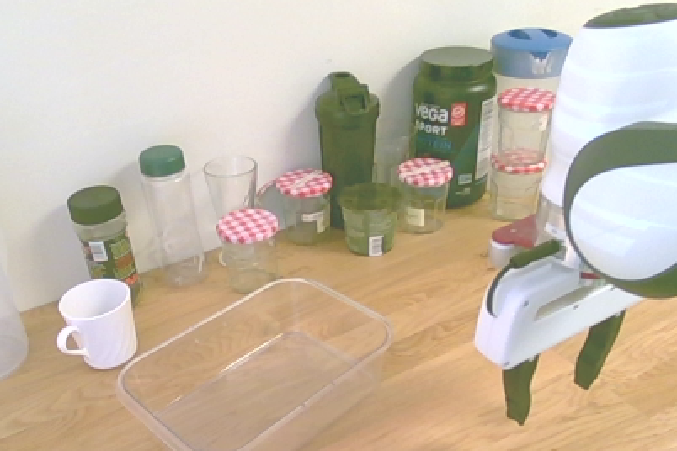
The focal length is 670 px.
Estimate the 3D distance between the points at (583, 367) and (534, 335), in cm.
14.9
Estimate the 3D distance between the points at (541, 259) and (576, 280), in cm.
3.8
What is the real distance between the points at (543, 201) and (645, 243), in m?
0.17
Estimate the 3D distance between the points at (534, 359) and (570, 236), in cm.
11.8
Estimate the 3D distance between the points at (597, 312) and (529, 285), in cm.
10.4
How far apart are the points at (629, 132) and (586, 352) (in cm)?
32.5
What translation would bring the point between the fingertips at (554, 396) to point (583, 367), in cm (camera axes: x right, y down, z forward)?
3.1, -2.7, 0.8
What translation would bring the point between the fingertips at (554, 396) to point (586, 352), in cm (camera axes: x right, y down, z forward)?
2.9, -4.2, -0.3
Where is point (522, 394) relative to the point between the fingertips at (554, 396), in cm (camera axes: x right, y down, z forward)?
-4.6, -0.7, -4.6
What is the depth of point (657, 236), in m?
0.35
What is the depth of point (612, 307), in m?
0.58
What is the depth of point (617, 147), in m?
0.36
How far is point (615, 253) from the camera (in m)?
0.38
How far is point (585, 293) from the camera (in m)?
0.55
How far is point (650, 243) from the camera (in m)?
0.36
